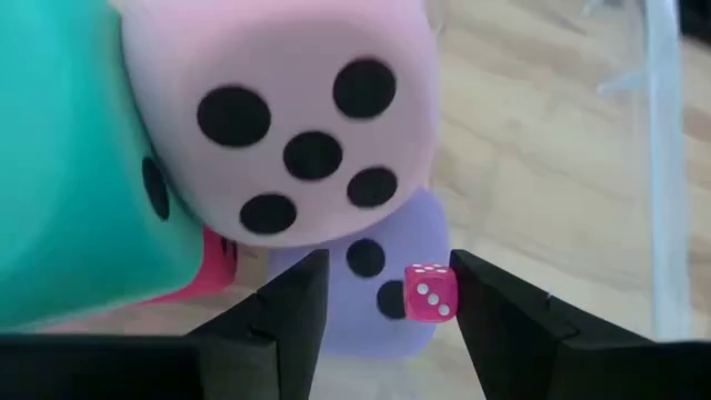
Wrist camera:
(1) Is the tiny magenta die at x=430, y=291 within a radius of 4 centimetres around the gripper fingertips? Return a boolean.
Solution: true
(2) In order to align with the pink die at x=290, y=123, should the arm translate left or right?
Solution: left
